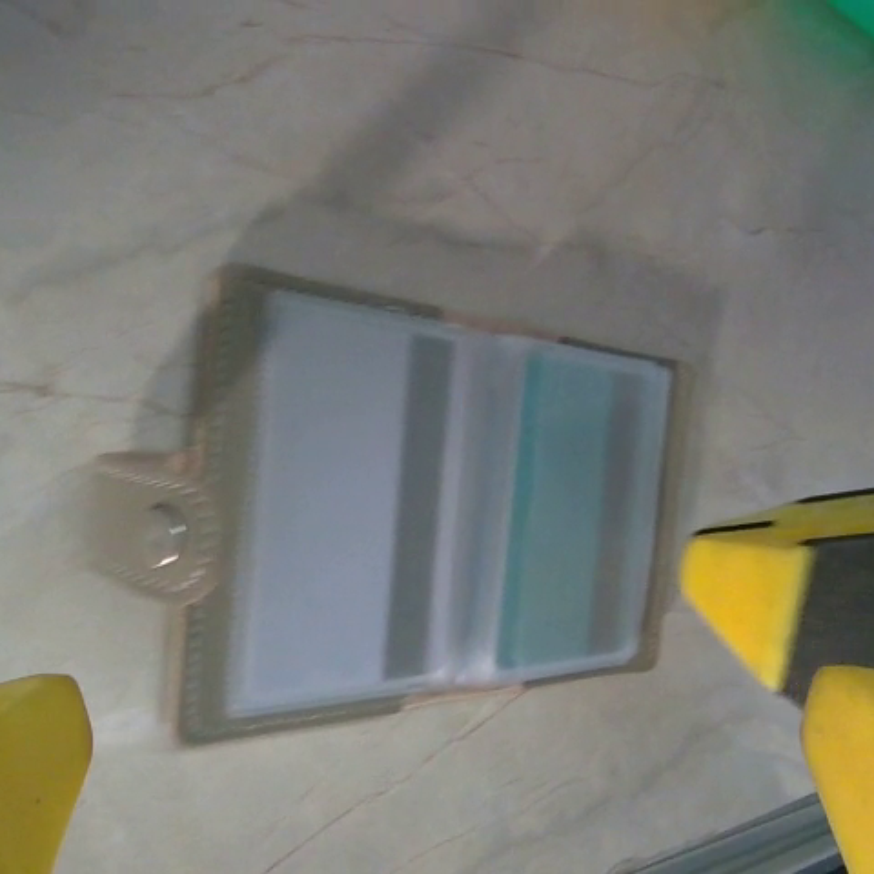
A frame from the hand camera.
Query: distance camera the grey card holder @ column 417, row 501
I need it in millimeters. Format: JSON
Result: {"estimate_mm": 179}
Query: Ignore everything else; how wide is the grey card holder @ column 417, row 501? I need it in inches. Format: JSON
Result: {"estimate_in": 4.1}
